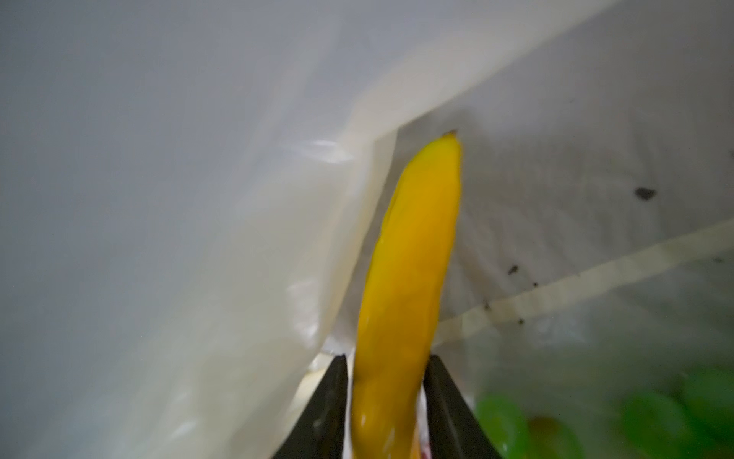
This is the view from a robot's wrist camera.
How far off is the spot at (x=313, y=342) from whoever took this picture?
Roughly 122 mm from the viewpoint.
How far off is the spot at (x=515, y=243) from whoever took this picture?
Roughly 97 mm from the viewpoint.
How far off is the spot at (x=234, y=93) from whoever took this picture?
Roughly 123 mm from the viewpoint.
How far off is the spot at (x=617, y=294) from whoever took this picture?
Roughly 90 mm from the viewpoint.
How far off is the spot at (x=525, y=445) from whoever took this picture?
Roughly 91 mm from the viewpoint.
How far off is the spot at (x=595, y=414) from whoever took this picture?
Roughly 95 mm from the viewpoint.
